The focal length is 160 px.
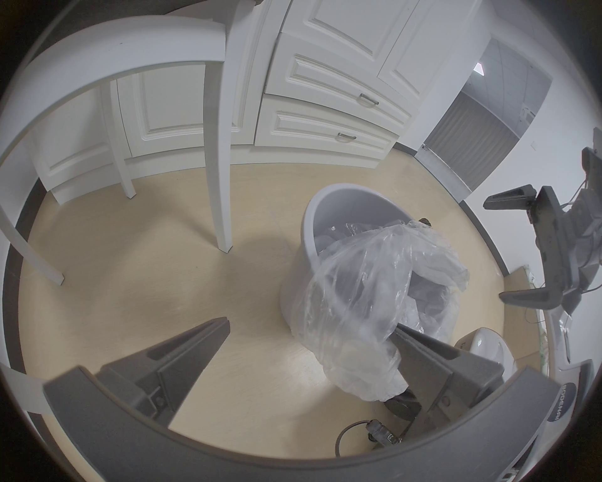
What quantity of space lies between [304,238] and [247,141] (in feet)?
1.67

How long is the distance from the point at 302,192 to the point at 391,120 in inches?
23.21

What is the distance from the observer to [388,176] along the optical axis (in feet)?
3.17

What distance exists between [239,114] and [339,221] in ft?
1.46

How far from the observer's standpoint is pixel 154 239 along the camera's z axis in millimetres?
309

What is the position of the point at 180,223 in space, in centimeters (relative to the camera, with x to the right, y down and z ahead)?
(-30.7, -4.7, 35.6)

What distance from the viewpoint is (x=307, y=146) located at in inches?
23.69

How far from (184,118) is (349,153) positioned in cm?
70.1

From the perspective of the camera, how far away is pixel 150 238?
0.31 meters

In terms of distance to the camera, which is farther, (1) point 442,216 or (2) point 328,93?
(1) point 442,216

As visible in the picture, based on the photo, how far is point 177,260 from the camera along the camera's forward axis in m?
0.31

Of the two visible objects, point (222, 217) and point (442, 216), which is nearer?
point (222, 217)

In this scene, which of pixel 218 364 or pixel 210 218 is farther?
pixel 210 218

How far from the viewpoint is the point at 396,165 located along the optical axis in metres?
1.22

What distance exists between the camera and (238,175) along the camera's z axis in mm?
519

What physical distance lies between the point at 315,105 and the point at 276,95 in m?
0.14

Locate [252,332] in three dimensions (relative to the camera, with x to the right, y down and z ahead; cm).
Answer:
(-9.4, 17.7, 28.5)

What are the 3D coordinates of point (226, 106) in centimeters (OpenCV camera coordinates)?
(-7.9, -14.3, 13.1)

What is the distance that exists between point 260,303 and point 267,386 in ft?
0.55

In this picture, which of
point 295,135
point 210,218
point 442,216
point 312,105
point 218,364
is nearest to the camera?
point 218,364

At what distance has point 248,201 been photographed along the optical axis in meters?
0.47

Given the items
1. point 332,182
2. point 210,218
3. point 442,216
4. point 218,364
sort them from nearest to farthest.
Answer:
point 218,364 < point 210,218 < point 332,182 < point 442,216

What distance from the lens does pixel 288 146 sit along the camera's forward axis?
1.868ft
